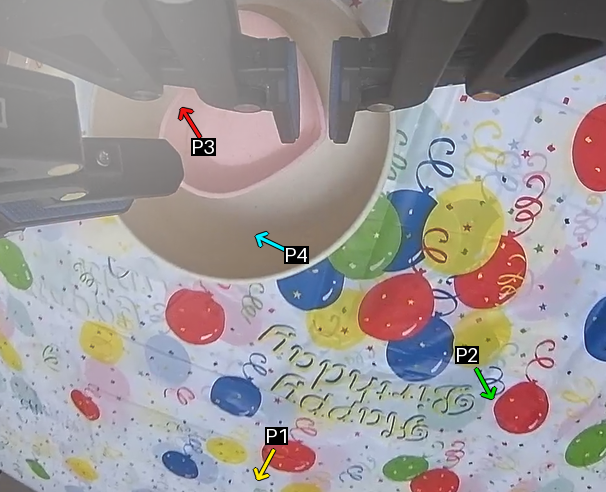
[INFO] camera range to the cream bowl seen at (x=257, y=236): 0.175 m
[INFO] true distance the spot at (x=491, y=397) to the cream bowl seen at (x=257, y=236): 0.224 m
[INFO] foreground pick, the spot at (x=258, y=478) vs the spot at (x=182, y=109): the spot at (x=182, y=109)
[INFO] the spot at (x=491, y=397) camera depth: 0.305 m
